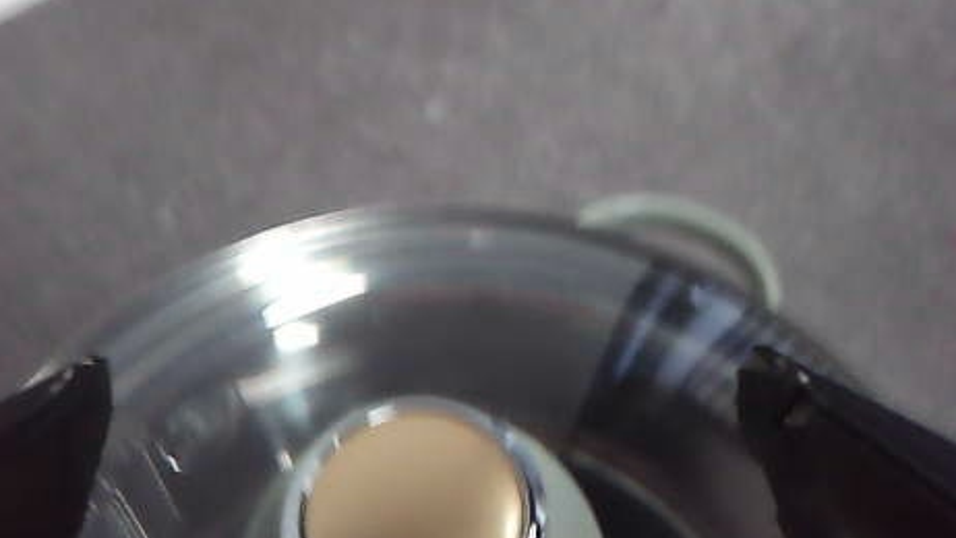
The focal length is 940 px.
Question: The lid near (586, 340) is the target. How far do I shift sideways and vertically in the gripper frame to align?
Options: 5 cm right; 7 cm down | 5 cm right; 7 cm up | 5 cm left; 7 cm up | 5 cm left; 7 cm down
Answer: 5 cm right; 7 cm down

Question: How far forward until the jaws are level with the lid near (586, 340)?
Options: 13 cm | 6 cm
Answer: 13 cm

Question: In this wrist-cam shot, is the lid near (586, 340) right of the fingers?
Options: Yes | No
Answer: Yes

